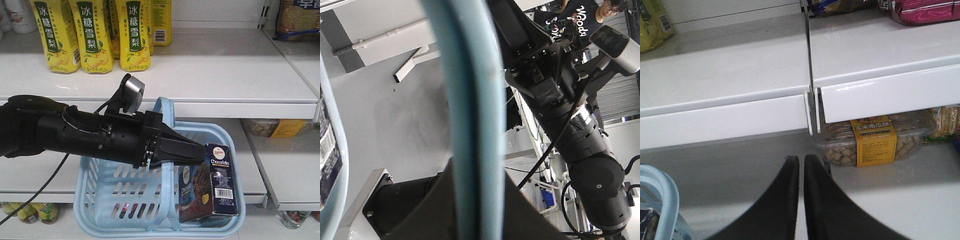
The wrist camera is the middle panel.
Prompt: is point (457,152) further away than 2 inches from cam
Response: Yes.

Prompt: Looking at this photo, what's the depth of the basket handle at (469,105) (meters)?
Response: 0.066

